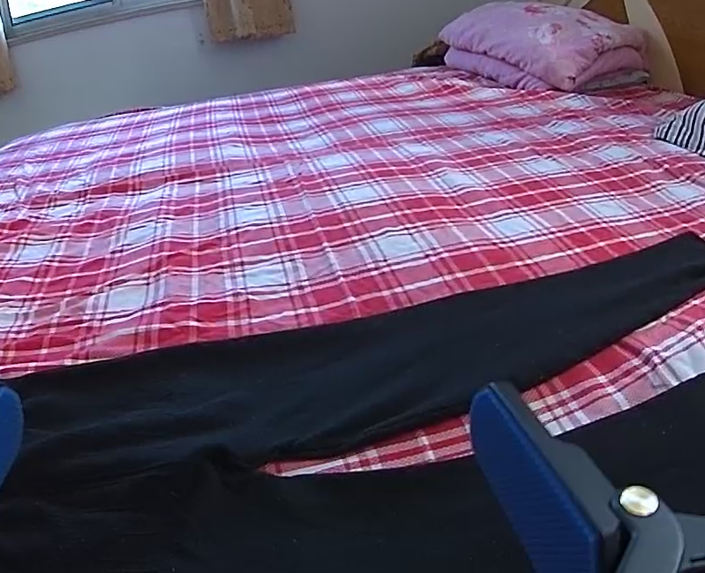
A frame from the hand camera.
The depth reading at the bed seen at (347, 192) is 32 inches.
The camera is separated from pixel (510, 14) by 55 inches.
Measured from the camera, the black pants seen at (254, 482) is 14 inches away.
